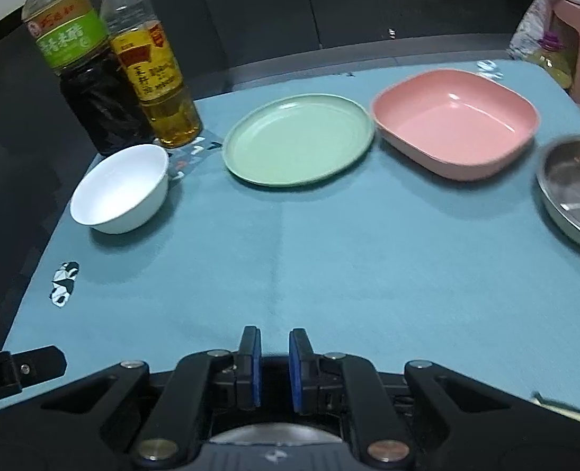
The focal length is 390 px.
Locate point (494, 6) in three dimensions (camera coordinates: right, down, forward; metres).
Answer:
(0.809, -0.891, 1.196)

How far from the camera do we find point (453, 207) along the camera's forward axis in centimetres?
27.9

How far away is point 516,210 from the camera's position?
26.4cm

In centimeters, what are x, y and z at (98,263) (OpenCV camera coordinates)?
(-17.3, 2.5, 32.7)

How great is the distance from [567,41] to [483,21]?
56.2 centimetres

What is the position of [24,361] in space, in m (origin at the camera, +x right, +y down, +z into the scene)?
(-0.120, 0.057, 0.143)

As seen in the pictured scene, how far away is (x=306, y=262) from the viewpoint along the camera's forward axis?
278mm

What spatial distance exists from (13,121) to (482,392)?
58.8 centimetres

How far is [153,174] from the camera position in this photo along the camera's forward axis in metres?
0.356

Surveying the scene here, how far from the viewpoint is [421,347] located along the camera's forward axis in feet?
0.713

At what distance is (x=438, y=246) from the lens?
0.261m

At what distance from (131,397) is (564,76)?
120.1 centimetres

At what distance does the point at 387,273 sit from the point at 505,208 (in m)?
0.110

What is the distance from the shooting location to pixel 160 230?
1.096 ft

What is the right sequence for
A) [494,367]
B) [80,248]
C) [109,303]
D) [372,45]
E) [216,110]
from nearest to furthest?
[494,367] < [109,303] < [80,248] < [216,110] < [372,45]

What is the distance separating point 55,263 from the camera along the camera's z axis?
342 mm

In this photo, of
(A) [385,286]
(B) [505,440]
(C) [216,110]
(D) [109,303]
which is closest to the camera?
(B) [505,440]

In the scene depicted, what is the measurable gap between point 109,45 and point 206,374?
1.311ft

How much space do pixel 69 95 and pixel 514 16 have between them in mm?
1591

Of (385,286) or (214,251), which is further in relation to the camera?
(214,251)

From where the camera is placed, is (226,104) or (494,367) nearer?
(494,367)

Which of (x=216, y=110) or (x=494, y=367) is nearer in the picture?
(x=494, y=367)

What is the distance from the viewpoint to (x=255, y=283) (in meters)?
0.275
